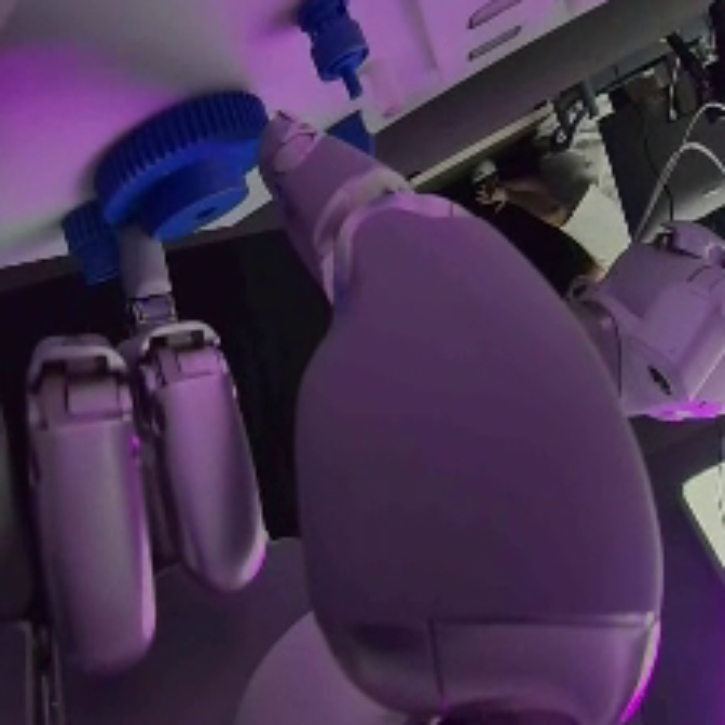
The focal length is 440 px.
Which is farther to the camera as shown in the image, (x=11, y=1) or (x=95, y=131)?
(x=95, y=131)

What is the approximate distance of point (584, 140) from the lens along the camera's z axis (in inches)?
60.82

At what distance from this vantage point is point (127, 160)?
0.341ft

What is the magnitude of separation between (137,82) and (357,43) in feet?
0.18

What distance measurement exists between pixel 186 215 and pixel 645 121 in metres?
1.47

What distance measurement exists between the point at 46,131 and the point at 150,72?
0.03 meters

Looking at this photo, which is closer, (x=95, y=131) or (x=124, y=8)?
(x=124, y=8)

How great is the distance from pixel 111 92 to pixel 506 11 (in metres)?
0.13

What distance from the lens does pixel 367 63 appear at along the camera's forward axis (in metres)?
0.14

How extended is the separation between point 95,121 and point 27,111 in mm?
22

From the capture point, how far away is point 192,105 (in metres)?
0.11

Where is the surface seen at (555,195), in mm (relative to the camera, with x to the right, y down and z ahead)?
(865, -556, 1795)

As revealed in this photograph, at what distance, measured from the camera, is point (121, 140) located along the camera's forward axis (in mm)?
104

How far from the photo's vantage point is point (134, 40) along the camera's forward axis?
0.07 m

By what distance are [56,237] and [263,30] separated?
11.0cm

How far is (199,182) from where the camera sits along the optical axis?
0.12 meters

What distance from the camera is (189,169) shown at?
117 mm

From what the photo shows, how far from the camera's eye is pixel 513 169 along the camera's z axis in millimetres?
1947

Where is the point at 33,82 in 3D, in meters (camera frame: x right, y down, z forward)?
(-0.062, -0.043, 0.060)

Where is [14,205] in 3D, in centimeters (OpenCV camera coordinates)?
(-10.2, -3.6, 9.8)
